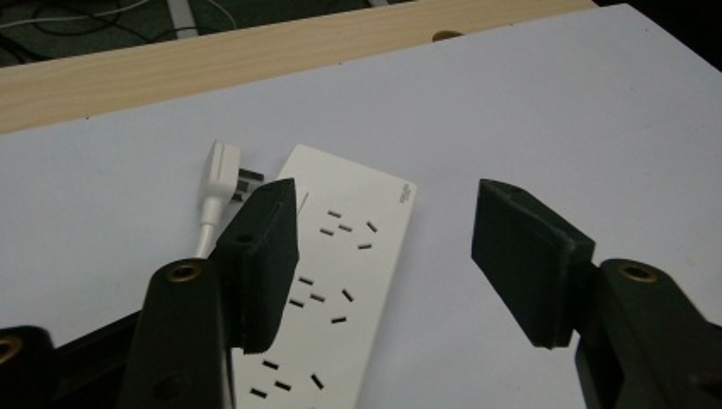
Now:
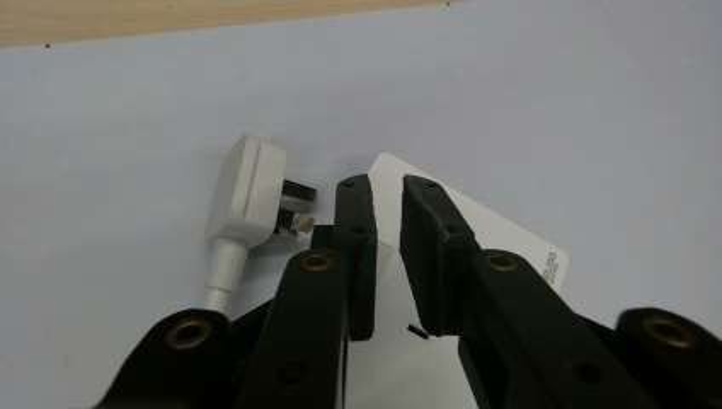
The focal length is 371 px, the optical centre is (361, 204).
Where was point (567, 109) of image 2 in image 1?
[424, 112]
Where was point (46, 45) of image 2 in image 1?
[86, 117]
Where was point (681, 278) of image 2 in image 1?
hidden
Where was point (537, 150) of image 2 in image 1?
[405, 138]
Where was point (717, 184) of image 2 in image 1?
[527, 143]
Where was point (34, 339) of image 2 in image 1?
[99, 277]
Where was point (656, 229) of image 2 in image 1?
[488, 173]
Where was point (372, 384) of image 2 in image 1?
[301, 259]
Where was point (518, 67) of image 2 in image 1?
[389, 92]
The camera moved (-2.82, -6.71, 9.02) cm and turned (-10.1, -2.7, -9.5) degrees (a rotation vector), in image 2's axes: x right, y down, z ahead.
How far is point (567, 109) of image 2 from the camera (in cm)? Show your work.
Same point in image 1: (424, 112)
Lens distortion: small
Corrected for the turn = (424, 112) rotated by (10.1, 2.7, 9.5) degrees = (468, 52)
Shift in x = 468 - 567 = -99 px
Pixels from centre = 468 - 361 = 107 px
Depth = (focal length * move right - pixels from centre * move ahead) / shift = (371 * (-2.82) - 107 * 9.02) / (-99) = (-1046.22 - 965.14) / (-99) = -2011.36 / (-99) = 20.3 cm
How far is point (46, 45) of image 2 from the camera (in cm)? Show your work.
Same point in image 1: (86, 117)
Lens distortion: small
Corrected for the turn = (86, 117) rotated by (10.1, 2.7, 9.5) degrees = (118, 3)
Shift in x = 118 - 46 = 72 px
Pixels from centre = 118 - 361 = -243 px
Depth = (focal length * move right - pixels from centre * move ahead) / shift = (371 * (-2.82) - (-243) * 9.02) / 72 = (-1046.22 - (-2191.86)) / 72 = 1145.64 / 72 = 15.9 cm
